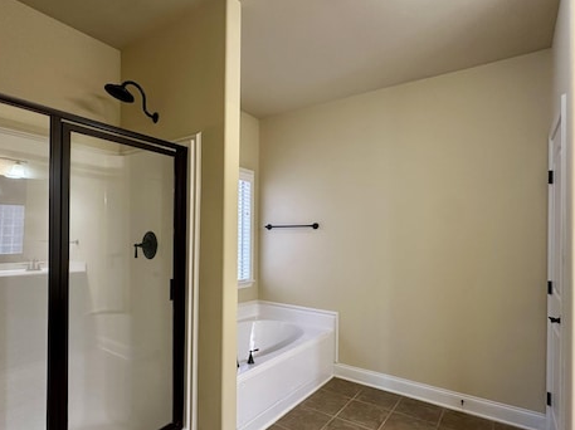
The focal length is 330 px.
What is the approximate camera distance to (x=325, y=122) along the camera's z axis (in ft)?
10.4

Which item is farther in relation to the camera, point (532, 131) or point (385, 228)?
point (385, 228)

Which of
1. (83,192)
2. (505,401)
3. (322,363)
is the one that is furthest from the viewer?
(322,363)

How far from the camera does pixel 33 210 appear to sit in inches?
70.9

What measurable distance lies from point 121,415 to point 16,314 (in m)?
0.80

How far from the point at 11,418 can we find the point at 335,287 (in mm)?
2331

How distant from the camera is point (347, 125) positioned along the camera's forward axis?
304 cm

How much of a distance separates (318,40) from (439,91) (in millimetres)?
1063

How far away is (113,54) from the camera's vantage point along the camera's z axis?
247cm

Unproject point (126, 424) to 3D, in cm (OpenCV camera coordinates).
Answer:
(-91, 120, 179)

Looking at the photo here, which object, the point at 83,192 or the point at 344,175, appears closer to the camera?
the point at 83,192

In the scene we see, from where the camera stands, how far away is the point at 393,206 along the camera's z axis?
2.74 metres

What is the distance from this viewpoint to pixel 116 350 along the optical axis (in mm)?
1943

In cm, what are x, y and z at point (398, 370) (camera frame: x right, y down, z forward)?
(93, 131, 260)

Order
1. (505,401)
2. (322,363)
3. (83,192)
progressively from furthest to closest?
(322,363) → (505,401) → (83,192)

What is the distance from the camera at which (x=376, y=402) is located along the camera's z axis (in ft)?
7.96

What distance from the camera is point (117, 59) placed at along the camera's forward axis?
249cm

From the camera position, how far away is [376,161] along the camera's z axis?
2.85m

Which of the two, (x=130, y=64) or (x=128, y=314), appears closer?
(x=128, y=314)

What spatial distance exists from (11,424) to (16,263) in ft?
2.69

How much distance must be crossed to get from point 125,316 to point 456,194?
2.48 metres

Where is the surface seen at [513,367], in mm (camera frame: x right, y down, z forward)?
(1582, 1071, 2149)

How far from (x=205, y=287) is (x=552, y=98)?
2.40 meters
